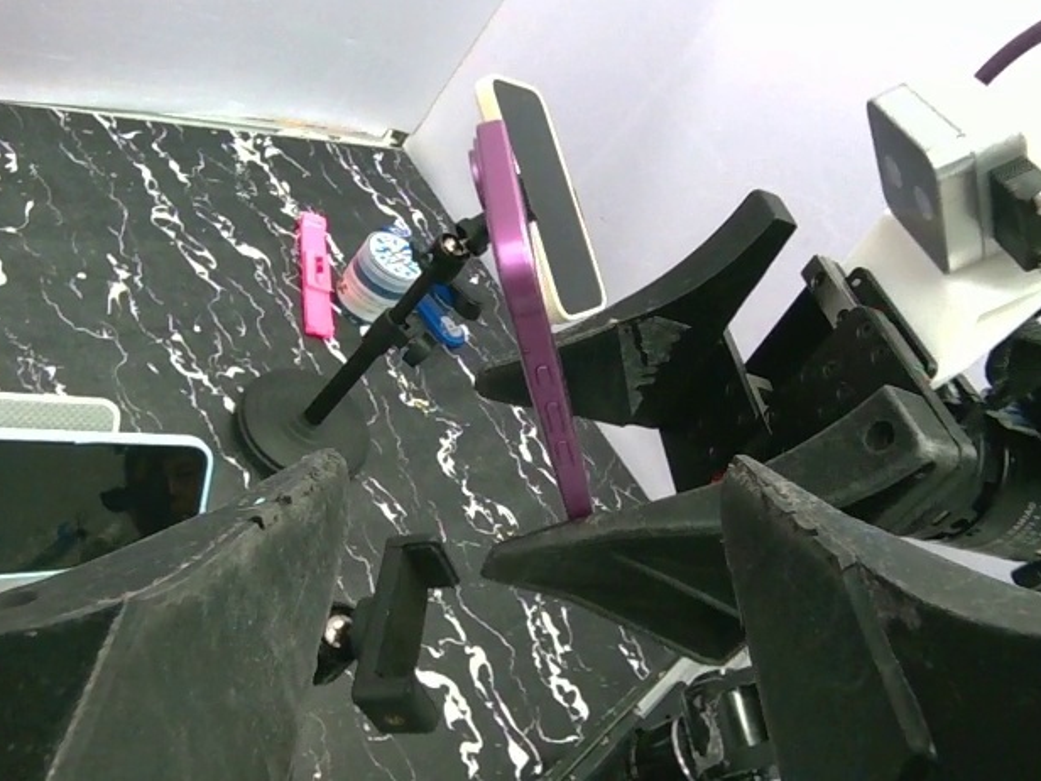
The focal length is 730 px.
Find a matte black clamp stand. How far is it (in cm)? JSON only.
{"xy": [376, 628], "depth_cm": 28.0}
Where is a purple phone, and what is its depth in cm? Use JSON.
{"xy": [495, 171], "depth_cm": 16.2}
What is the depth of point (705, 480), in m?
0.26
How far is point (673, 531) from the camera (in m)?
0.19
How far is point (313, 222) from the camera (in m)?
0.76
